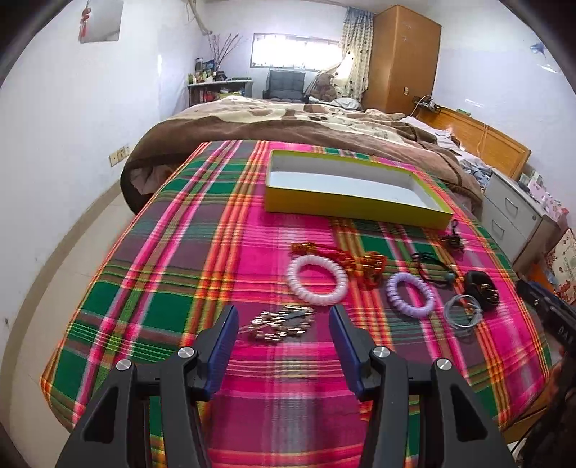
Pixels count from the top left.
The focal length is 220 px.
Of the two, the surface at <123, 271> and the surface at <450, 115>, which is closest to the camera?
the surface at <123, 271>

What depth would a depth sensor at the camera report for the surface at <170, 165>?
around 748 mm

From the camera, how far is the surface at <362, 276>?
around 201 mm

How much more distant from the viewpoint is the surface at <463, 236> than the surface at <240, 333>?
around 129 mm

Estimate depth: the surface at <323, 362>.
around 138 mm

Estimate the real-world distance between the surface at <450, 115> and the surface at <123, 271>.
around 2339 mm

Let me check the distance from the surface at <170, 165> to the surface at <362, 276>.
around 844 mm

